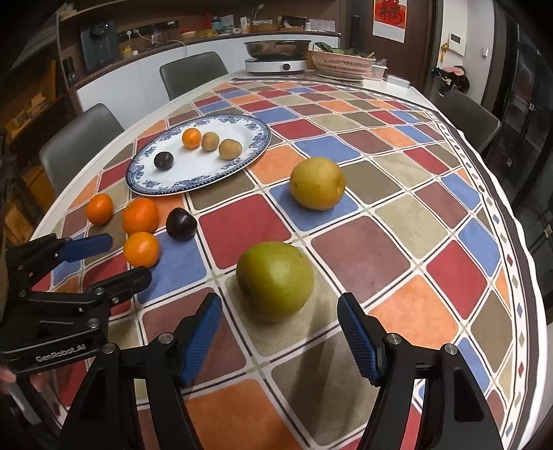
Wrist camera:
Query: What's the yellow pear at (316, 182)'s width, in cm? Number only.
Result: 4.8
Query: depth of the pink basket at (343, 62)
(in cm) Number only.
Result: 49.3
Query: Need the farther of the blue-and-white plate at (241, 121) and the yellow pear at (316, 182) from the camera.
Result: blue-and-white plate
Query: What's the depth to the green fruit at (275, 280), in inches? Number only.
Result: 4.4
